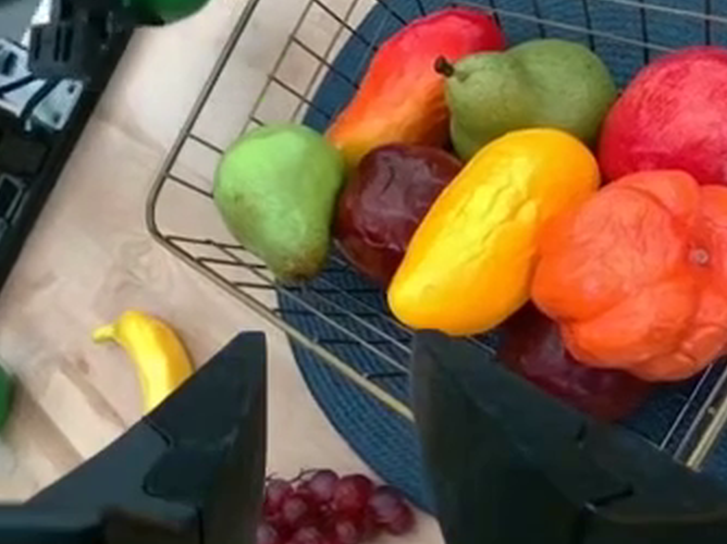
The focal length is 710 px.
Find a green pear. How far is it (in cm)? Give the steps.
Position in the image: (277, 181)
Opposite edges: (261, 258), (291, 124)
Apparent size = sqrt((291 - 261)^2 + (258 - 124)^2) = 137 px
Physical size: about 7.4 cm
Depth = focal length * physical size / apparent size = 710 * 7.4 / 137 = 38.4 cm
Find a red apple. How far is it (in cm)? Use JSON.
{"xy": [708, 120], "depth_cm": 27.1}
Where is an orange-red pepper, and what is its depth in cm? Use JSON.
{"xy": [399, 112], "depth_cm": 39.2}
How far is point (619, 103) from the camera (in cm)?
30.6
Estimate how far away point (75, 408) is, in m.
0.567
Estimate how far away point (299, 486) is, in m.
0.400
